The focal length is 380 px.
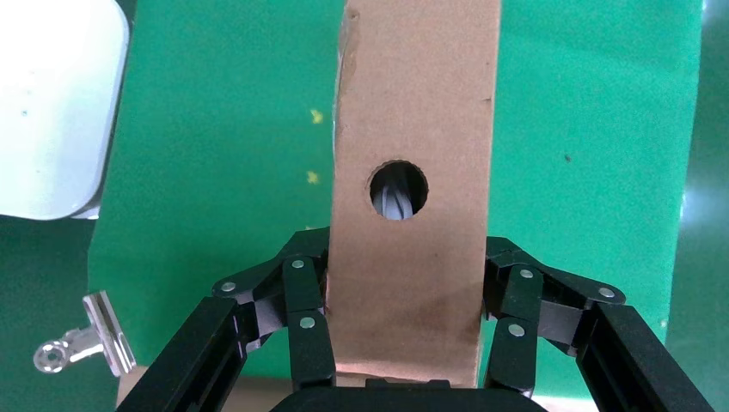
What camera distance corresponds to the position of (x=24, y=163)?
34.0cm

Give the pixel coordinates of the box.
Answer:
(413, 130)
